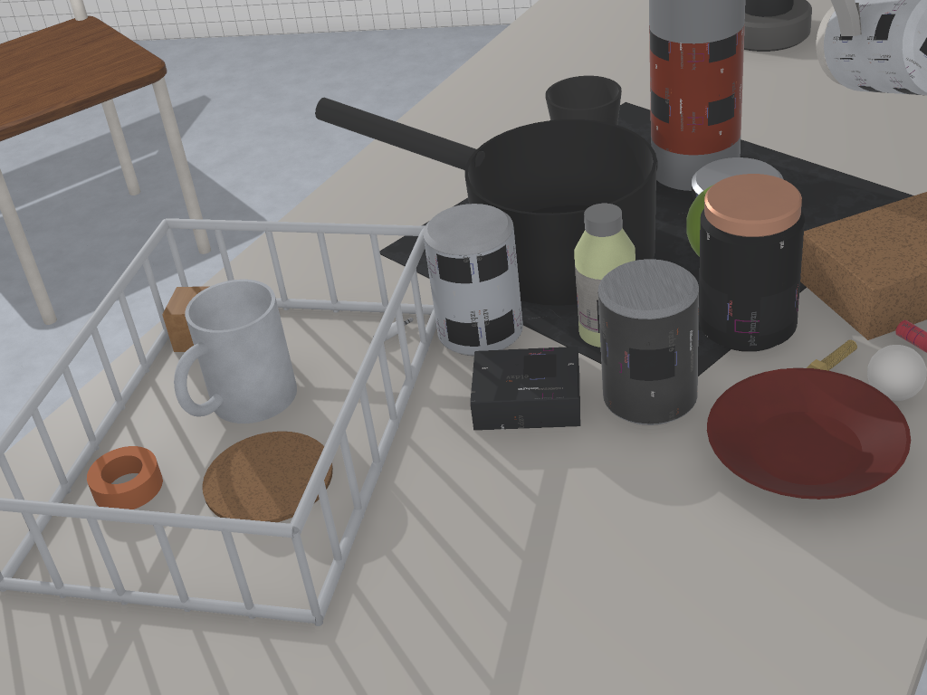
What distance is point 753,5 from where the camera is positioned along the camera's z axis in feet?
4.758

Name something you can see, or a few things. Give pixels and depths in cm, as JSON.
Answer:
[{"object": "ball", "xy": [897, 372], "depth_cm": 93.0}]

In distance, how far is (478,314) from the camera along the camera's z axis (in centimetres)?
102.3

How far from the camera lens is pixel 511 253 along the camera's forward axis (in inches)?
39.90

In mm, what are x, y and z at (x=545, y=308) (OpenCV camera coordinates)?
(72, -35, 1099)

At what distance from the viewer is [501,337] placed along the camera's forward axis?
1.043 meters

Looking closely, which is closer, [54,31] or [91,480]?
[91,480]

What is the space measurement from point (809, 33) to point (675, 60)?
15.75 inches

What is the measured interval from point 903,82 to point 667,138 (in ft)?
0.770

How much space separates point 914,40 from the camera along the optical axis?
3.352 ft

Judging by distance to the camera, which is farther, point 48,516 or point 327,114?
point 327,114

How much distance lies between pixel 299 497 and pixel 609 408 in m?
0.249

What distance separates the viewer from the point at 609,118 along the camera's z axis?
122.9cm

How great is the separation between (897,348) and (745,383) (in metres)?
0.115

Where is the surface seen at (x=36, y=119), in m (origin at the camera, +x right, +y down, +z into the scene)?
(-0.843, -0.451, 2.461)

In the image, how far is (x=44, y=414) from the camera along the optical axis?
2442mm

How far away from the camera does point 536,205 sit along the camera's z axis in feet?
4.004

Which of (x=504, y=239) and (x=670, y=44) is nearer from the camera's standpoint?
(x=504, y=239)
